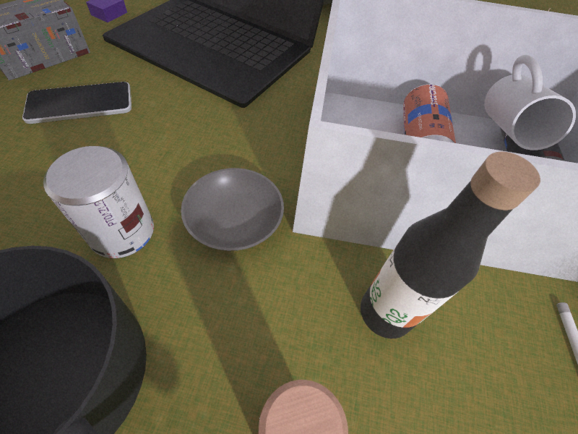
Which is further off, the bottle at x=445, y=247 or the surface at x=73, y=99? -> the surface at x=73, y=99
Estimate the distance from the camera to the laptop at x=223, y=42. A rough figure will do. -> approximately 25 inches
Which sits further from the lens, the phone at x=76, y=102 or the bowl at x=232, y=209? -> the phone
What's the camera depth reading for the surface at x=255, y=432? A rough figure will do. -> approximately 12 inches
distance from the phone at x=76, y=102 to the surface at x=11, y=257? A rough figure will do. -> approximately 13 inches
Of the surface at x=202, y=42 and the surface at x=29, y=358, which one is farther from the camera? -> the surface at x=202, y=42
